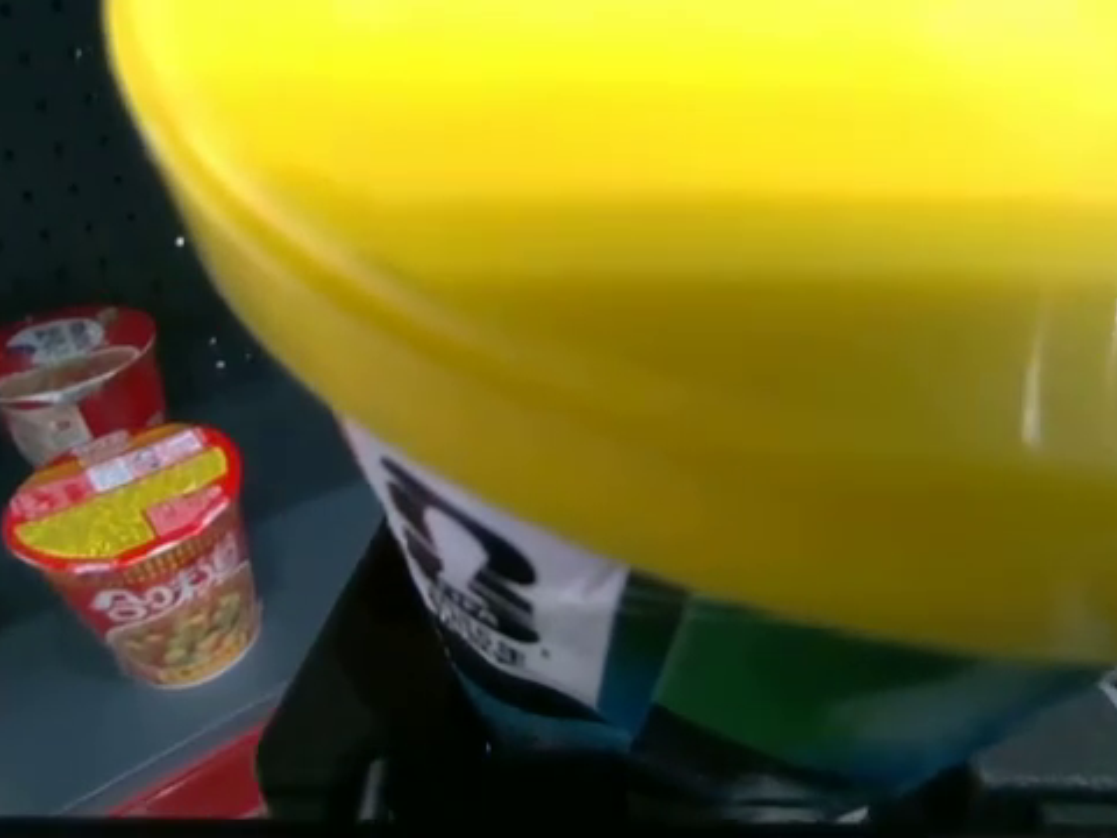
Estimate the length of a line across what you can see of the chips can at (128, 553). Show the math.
Physical size ≈ 12.5 cm
Edges: (113, 441), (146, 681)
Size in the image = sqrt((146 - 113)^2 + (681 - 441)^2) = 242 px
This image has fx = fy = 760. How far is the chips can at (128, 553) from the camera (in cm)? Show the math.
Distance = focal length * physical size / size in the image = 760 * 12.5 / 242 = 39.3 cm
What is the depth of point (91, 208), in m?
0.50
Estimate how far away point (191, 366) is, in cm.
57.4
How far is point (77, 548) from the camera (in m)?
0.35
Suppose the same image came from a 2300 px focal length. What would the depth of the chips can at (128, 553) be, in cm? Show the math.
Distance = focal length * physical size / size in the image = 2300 * 12.5 / 242 = 118.8 cm
